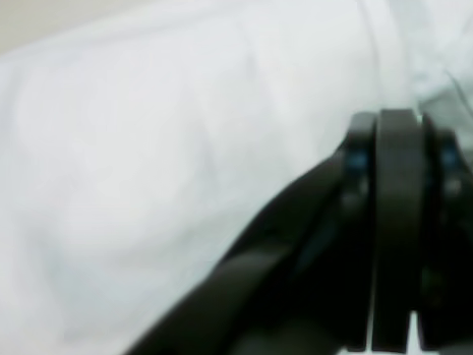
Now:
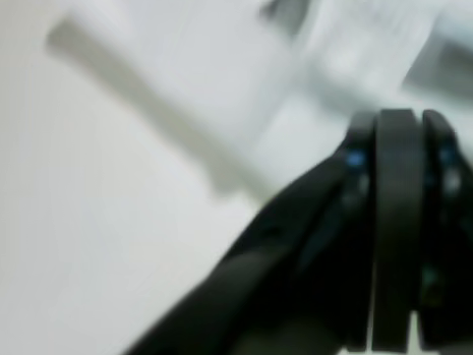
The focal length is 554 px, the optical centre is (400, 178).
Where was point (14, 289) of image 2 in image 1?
[0, 114]
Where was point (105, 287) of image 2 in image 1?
[94, 126]
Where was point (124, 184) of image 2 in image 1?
[123, 26]
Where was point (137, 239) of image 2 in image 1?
[132, 83]
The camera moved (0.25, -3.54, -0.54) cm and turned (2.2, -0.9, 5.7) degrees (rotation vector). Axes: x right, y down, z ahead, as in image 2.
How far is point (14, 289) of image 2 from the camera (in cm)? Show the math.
In image 1: (0, 114)
Lens distortion: small
Corrected for the turn = (0, 114) rotated by (-2.2, 0.9, -5.7) degrees = (11, 175)
Disparity in y = 175 - 289 = -114 px
Pixels from centre = 175 - 178 = -3 px
Depth = (focal length * move down - pixels from centre * move ahead) / disparity = (554 * (-3.54) - (-3) * (-0.54)) / (-114) = (-1961.16 - 1.62) / (-114) = -1962.78 / (-114) = 17.2 cm
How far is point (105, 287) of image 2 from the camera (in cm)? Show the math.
In image 1: (94, 126)
Lens distortion: small
Corrected for the turn = (94, 126) rotated by (-2.2, 0.9, -5.7) degrees = (103, 178)
Disparity in y = 178 - 287 = -109 px
Pixels from centre = 178 - 178 = 0 px
Depth = (focal length * move down - pixels from centre * move ahead) / disparity = (554 * (-3.54) - 0 * (-0.54)) / (-109) = (-1961.16 - 0) / (-109) = -1961.16 / (-109) = 18.0 cm
